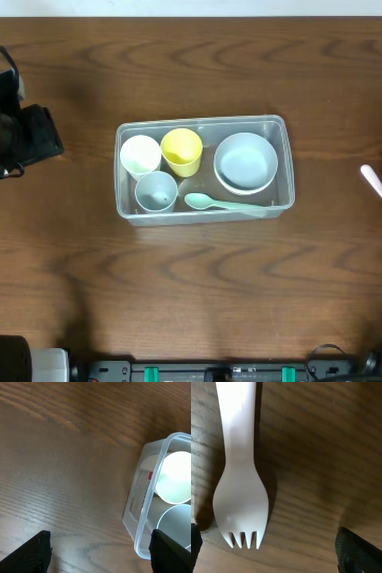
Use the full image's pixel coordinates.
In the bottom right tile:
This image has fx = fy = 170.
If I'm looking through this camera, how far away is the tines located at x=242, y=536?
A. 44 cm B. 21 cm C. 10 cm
C. 10 cm
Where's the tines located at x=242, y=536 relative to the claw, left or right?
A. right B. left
B. left
